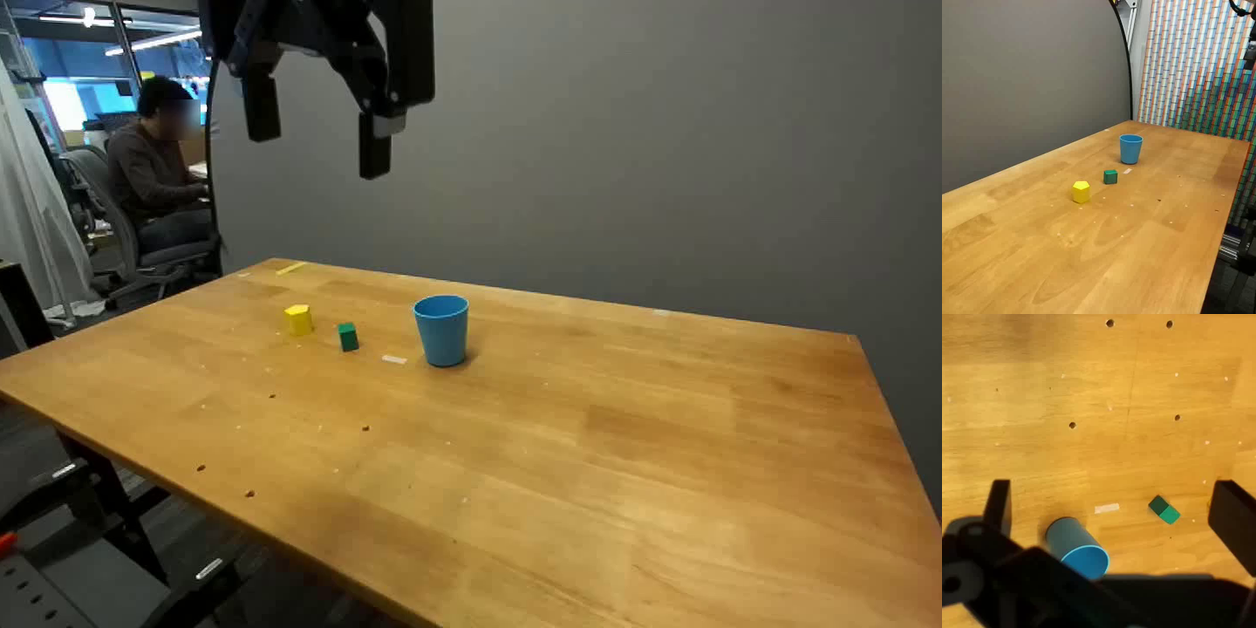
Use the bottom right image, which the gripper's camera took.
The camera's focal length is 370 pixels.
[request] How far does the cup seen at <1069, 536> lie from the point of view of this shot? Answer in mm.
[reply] 513 mm
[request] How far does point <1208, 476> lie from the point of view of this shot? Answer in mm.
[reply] 618 mm
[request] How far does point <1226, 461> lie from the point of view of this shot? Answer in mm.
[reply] 609 mm
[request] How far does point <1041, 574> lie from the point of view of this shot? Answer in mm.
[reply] 87 mm
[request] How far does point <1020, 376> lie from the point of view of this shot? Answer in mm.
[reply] 433 mm
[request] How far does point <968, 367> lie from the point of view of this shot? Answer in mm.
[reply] 406 mm
